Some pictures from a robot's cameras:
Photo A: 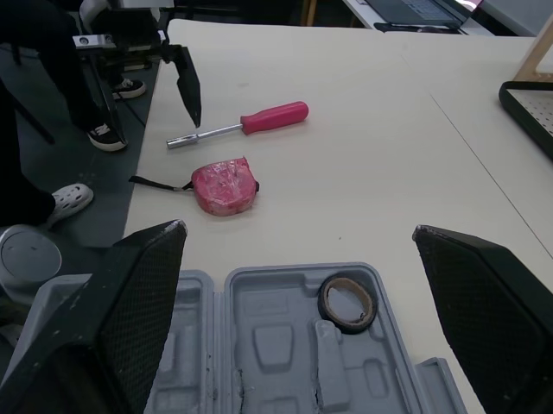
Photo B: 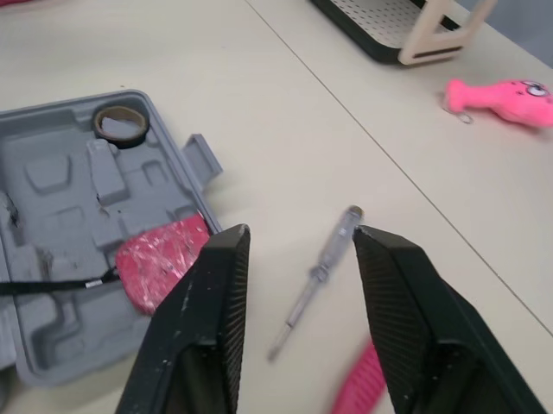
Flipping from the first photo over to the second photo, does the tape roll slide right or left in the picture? left
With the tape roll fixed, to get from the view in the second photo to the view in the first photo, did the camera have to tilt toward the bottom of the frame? no
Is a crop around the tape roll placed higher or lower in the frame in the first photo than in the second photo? lower
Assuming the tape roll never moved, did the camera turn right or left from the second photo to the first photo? left
